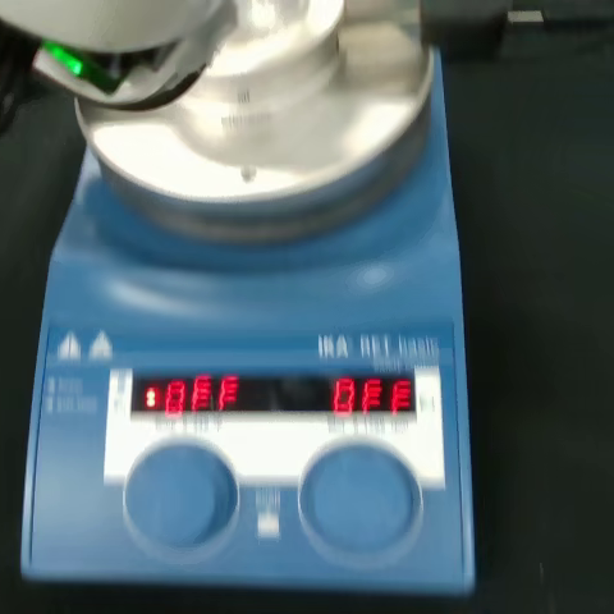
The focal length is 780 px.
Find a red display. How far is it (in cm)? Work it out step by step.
Location: (347, 395)
Edge pixels: (134, 396), (413, 394)
Apparent size = √((413 - 134)² + (396 - 394)²) = 279 px
Physical size ≈ 10.3 cm
Distance = focal length · physical size / apparent size = 780 · 10.3 / 279 = 28.8 cm
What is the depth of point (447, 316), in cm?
29.1
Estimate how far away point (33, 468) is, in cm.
28.8
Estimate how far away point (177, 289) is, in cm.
31.2
